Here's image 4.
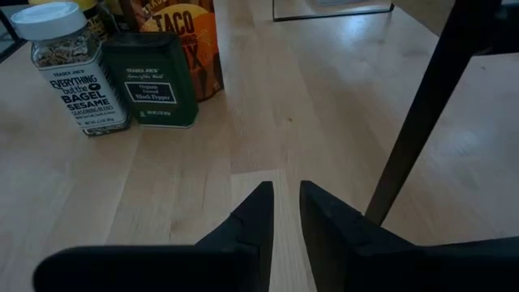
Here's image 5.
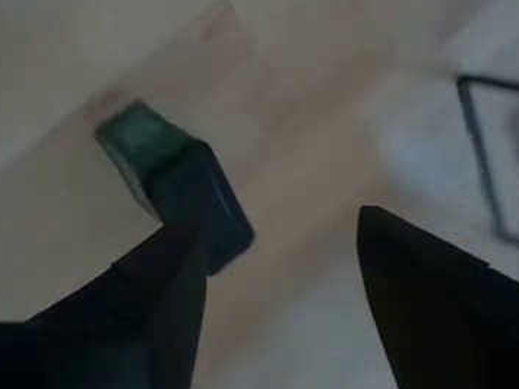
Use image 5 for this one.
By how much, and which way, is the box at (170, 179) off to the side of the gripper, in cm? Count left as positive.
3.7
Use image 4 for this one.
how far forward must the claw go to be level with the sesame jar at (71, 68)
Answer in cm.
11.9
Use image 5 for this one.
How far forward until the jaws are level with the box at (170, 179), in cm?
6.9
